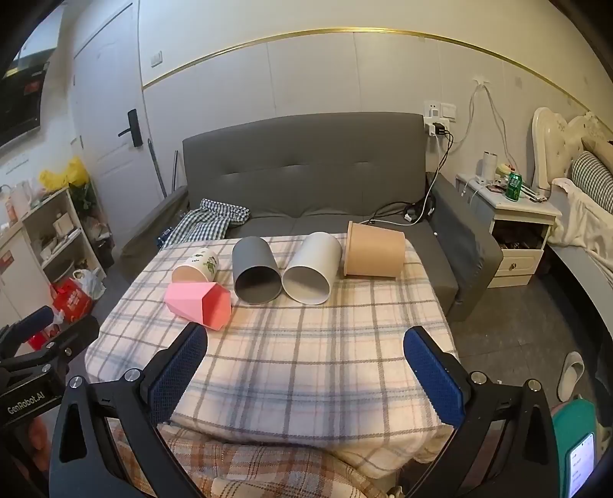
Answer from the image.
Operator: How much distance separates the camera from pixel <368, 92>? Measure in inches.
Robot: Estimated at 32 inches.
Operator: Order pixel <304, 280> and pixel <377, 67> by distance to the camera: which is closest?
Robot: Pixel <304, 280> is nearer.
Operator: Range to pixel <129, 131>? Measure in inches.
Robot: Roughly 40 inches from the viewpoint.
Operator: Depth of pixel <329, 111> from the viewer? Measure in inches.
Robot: 36 inches, roughly.
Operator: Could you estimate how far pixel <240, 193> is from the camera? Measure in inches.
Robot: It's 41 inches away.
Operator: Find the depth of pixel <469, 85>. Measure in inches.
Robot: Its depth is about 27 inches.
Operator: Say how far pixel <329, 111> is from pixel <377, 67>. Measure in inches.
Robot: Close to 12 inches.
